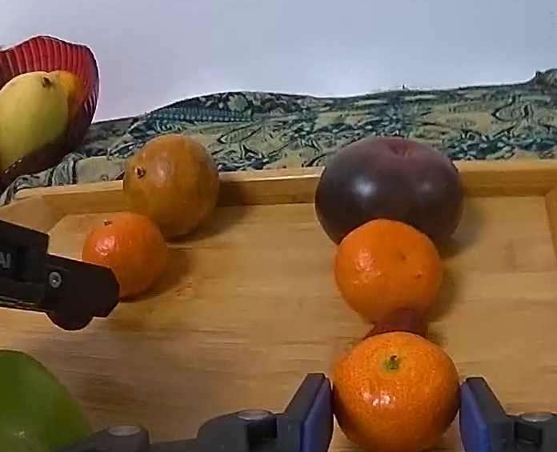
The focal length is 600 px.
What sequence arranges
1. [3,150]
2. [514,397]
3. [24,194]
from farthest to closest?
[3,150] > [24,194] > [514,397]

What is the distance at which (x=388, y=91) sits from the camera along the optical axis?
0.60m

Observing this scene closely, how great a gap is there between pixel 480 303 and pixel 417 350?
0.307 feet

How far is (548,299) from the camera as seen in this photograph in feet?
0.71

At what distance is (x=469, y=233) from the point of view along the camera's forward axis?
27.0 centimetres

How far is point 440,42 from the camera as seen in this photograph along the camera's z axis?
61.7 centimetres

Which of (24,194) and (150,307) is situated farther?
(24,194)

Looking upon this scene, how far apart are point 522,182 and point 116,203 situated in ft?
0.79

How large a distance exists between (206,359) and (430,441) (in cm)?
11.6

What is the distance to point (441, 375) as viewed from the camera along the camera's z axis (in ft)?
0.45

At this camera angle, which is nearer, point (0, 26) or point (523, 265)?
point (523, 265)

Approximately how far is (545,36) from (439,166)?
0.44 meters

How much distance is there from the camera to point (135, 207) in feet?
1.00

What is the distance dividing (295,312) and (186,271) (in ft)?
0.23

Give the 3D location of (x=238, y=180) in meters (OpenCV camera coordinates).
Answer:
(-0.023, -0.025, 0.335)

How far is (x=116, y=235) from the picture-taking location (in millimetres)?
270

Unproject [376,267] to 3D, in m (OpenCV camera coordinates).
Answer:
(0.035, 0.015, 0.212)

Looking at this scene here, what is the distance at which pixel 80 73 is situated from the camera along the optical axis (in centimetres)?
57.2

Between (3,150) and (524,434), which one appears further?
(3,150)

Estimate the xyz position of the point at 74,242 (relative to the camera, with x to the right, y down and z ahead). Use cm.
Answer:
(-12.6, 0.9, 35.0)

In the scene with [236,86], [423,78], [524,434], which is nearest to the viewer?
[524,434]

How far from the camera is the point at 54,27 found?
73.1 centimetres

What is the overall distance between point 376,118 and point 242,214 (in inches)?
7.77
